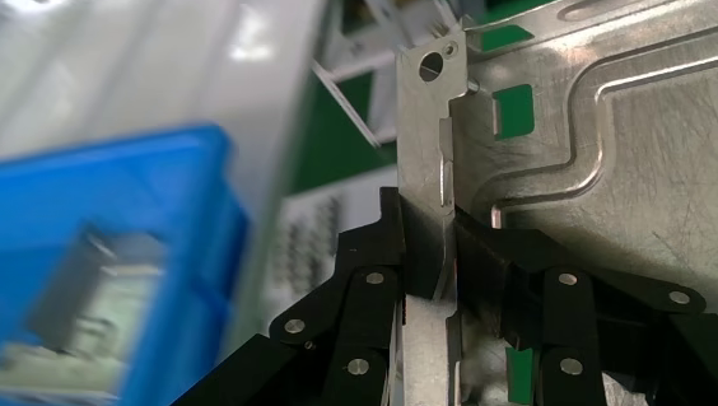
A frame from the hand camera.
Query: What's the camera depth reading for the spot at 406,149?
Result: Around 16.1 centimetres
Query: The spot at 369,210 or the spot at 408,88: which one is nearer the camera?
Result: The spot at 408,88
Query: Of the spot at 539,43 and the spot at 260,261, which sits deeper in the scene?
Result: The spot at 260,261
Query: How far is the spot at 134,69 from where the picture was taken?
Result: Around 55.2 centimetres
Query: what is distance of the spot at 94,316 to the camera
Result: Around 33.1 centimetres
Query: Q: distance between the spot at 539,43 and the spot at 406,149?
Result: Around 5.3 centimetres
